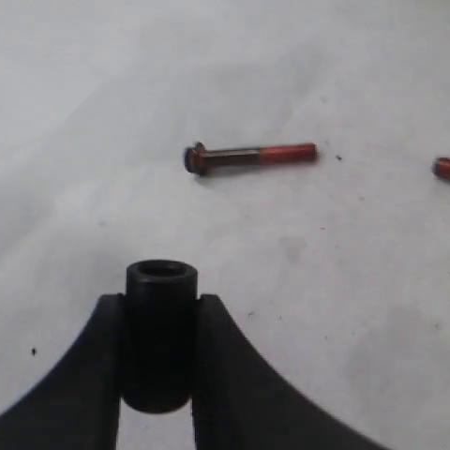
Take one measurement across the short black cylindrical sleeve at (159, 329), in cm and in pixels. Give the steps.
Actual size: about 3.6 cm
Endpoints: (157, 413), (161, 260)
Size in pixels = sqrt((161 - 157)^2 + (413 - 260)^2) = 153 px
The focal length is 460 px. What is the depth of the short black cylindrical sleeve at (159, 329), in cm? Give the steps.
Depth = focal length * actual size / size in pixels = 460 * 3.6 / 153 = 10.8 cm
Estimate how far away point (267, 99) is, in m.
0.272
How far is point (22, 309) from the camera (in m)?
0.273
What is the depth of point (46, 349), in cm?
25.2
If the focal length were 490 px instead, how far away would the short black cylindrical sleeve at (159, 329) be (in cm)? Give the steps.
Depth = focal length * actual size / size in pixels = 490 * 3.6 / 153 = 11.5 cm
